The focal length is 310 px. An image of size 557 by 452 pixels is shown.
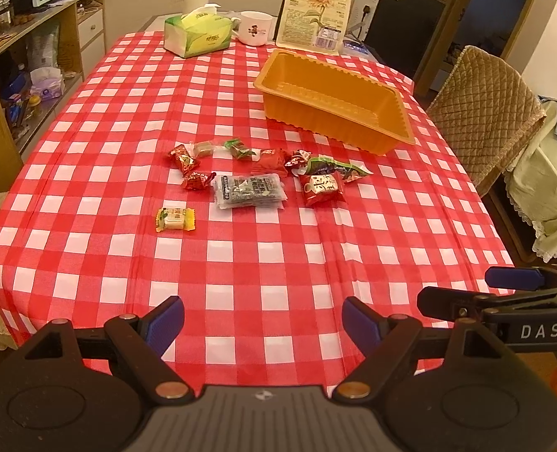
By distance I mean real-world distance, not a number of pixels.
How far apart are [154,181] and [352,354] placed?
1.008ft

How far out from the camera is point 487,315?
117 mm

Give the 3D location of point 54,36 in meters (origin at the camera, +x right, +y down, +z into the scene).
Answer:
(-0.910, -0.787, 0.847)

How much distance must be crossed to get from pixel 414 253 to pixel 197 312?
11.44 inches

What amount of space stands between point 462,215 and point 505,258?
0.382ft

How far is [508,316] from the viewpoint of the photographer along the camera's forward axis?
0.345 feet

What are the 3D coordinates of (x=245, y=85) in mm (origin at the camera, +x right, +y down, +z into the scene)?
(-63, -276, 565)

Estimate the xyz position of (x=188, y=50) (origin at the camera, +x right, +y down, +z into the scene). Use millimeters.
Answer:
(-195, -390, 587)

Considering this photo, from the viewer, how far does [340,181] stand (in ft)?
1.344

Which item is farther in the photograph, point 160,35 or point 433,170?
point 160,35

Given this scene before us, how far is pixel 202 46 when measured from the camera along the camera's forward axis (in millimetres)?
604

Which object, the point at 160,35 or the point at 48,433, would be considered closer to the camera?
the point at 48,433

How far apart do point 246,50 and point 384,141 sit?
436 mm

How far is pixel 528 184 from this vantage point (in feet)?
5.045

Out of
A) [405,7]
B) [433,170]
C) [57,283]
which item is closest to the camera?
[57,283]

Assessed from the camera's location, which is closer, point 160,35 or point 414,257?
point 414,257

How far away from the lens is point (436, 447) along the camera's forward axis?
4.0cm

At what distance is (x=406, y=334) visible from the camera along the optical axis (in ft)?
0.276

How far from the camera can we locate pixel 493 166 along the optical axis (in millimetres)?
858

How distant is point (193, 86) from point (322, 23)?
0.457 metres

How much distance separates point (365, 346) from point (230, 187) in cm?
28.8

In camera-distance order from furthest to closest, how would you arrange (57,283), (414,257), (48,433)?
(414,257) → (57,283) → (48,433)

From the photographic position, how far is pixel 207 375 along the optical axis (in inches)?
9.96
